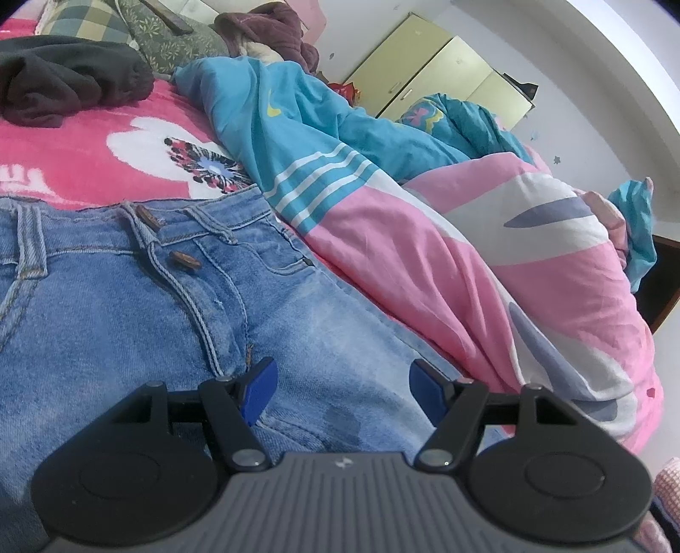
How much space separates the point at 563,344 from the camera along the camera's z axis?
0.335 m

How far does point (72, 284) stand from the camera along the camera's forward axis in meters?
0.088

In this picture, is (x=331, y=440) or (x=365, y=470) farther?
(x=331, y=440)

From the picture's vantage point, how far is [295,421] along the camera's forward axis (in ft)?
0.435

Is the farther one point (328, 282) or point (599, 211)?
point (599, 211)

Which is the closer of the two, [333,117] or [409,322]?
[409,322]

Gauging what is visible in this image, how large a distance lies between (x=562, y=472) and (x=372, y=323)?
241 mm

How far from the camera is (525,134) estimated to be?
200.3 centimetres

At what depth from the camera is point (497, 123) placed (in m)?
0.601

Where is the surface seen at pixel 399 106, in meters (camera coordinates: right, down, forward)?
(0.358, -1.172, 1.758)

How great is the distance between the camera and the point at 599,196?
411 mm

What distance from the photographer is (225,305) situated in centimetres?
15.8

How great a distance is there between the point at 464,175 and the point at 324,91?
1.066 feet

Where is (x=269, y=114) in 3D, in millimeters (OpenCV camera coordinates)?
(-107, -256, 405)

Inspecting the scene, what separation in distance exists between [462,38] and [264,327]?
8.980ft

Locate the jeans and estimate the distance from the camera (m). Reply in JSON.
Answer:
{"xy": [127, 306], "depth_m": 0.114}

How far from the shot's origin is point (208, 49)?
20.60 inches

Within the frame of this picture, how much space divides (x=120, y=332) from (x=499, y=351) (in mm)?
375
